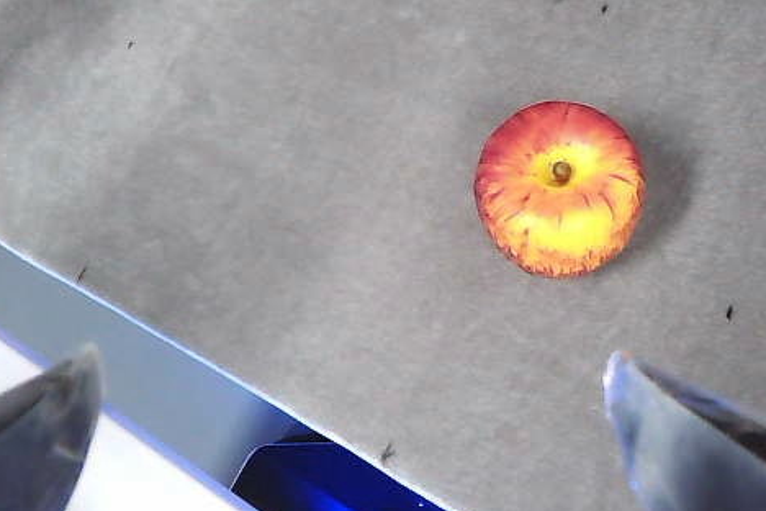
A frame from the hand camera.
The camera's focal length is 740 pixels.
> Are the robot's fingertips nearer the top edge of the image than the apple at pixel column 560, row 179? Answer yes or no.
No
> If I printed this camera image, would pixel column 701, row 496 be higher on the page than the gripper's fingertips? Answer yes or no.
No
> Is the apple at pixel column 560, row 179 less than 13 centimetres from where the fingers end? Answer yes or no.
No
